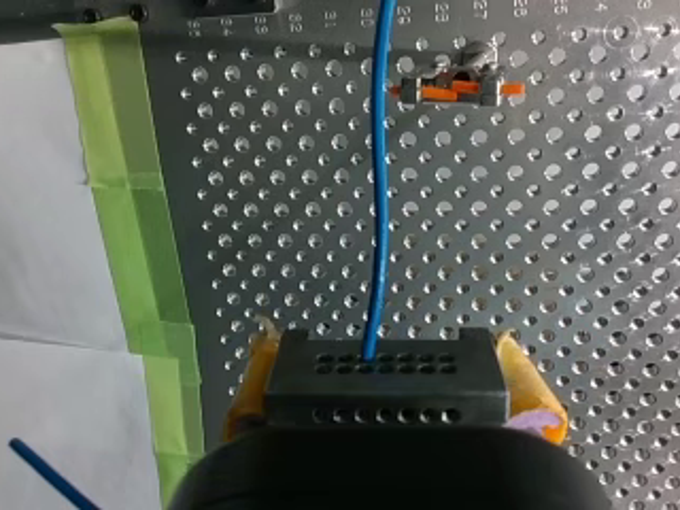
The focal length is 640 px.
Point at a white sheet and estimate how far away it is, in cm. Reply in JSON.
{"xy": [15, 281], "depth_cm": 45.1}
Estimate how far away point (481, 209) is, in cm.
37.2
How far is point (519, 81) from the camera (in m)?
0.34
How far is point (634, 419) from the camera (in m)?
0.40
